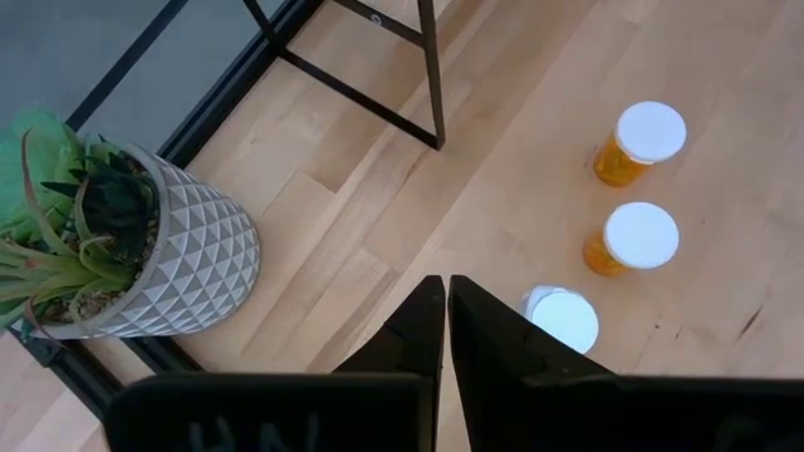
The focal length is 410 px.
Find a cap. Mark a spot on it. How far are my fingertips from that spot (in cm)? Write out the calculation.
Where the fingertips would meet: at (443, 301), depth ≈ 11.0 cm
Cap: at (651, 129), depth ≈ 28.4 cm
Forward = object depth - fingertip depth = 28.4 - 11.0 = 17.4 cm
Right of the fingertips ≈ 16.3 cm
Down from the fingertips ≈ -9.0 cm
Straight-line distance = √(forward² + right² + down²) = √(17.4² + 16.3² + (-9.0)²) = 25.5 cm
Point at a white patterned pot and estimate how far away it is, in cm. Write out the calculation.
Pixel: (194, 284)
Edges: (135, 336), (203, 183)
Apparent span = √((203 - 135)² + (336 - 183)²) = 167 px
Physical span ≈ 11.2 cm
Depth = focal length · physical span / apparent span = 410 · 11.2 / 167 = 27.5 cm
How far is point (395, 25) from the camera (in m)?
0.239
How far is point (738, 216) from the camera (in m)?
0.327
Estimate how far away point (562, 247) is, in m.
0.333
